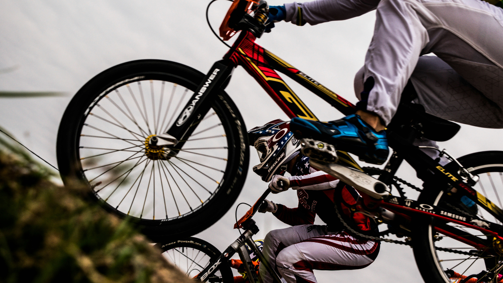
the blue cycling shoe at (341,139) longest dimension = 236 mm
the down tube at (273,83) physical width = 53 mm
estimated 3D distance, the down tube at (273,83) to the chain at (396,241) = 589 mm
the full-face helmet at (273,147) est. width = 272 mm
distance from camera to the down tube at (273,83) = 1156 mm
